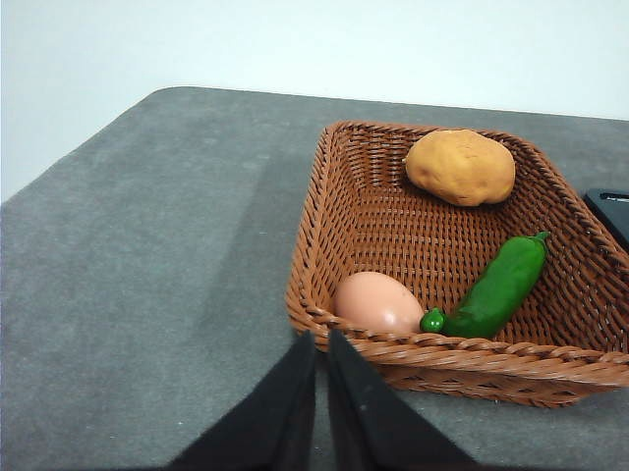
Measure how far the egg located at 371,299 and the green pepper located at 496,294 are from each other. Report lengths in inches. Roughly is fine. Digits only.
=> 3
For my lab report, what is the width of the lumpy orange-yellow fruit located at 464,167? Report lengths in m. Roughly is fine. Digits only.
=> 0.06
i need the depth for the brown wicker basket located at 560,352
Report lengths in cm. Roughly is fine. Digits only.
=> 20
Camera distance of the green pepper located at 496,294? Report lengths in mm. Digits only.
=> 265
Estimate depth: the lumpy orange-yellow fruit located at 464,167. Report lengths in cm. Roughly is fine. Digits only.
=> 37
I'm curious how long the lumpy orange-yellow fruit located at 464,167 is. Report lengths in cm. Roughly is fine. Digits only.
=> 9
